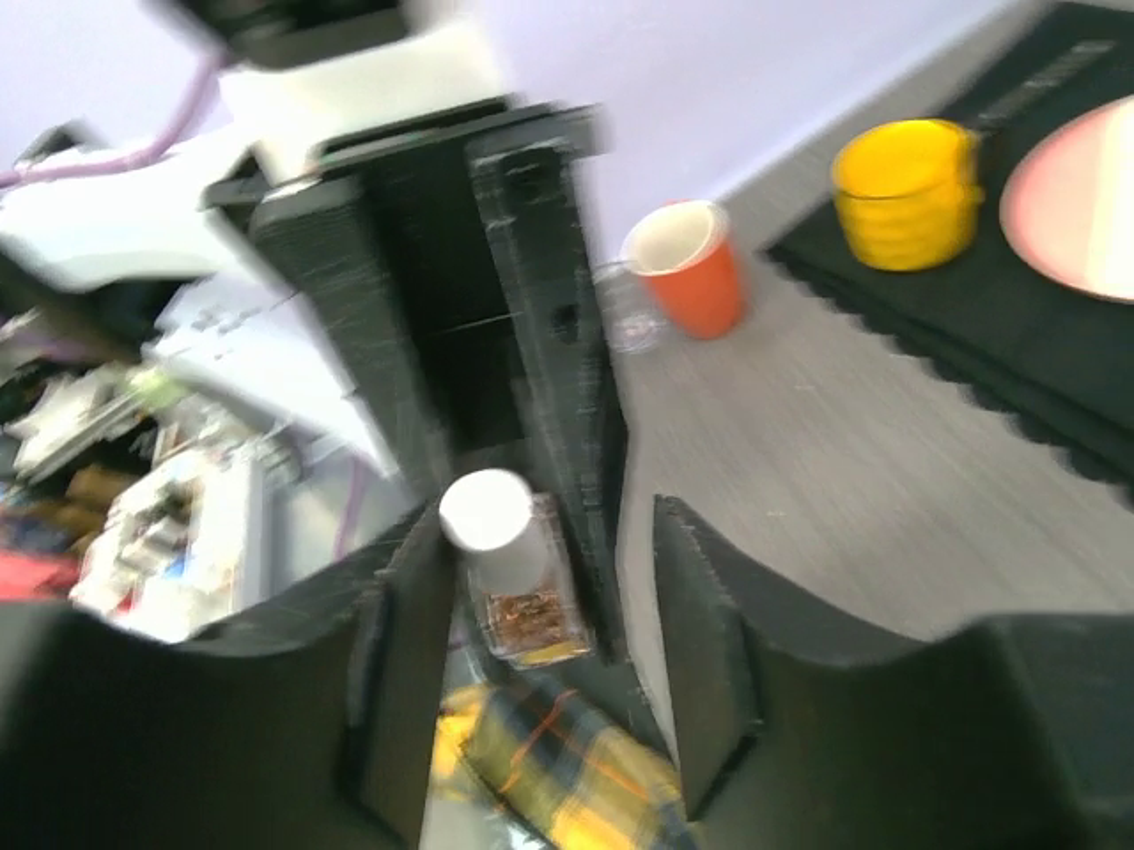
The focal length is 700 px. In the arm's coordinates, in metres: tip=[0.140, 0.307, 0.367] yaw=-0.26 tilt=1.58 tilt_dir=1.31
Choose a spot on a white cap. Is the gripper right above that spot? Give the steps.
White cap: pixel (489, 523)
Spot straight below the gripper: (591, 544)
Error right in the picture ≈ -0.001 m
Error up in the picture ≈ -0.017 m (measured parallel to the ground, though from here the point appears above the landing spot)
Picture right, in the arm's axes = (cos(yaw), sin(yaw)) = (cos(-0.26), sin(-0.26)) = (0.966, -0.257)
Picture up, in the arm's axes = (-sin(yaw), cos(yaw)) = (0.257, 0.966)
Move = error right × picture right + error up × picture up = -0.001 × (0.966, -0.257) + (-0.017) × (0.257, 0.966) = (-0.005, -0.016) m
Target = tip + move = (0.140, 0.307) + (-0.005, -0.016) = (0.135, 0.291) m
Length of the move = √((-0.005)² + (-0.016)²) = 0.017 m
Lined up (within 0.02 m)? 0.017 < 0.02, so yes
